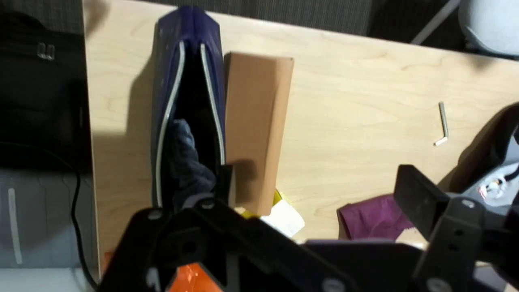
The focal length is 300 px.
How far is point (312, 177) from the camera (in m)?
0.391
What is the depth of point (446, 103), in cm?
39.9
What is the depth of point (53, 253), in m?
0.904
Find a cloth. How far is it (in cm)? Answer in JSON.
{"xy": [195, 177], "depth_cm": 21.6}
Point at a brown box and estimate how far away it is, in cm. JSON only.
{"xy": [260, 74], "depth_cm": 27.8}
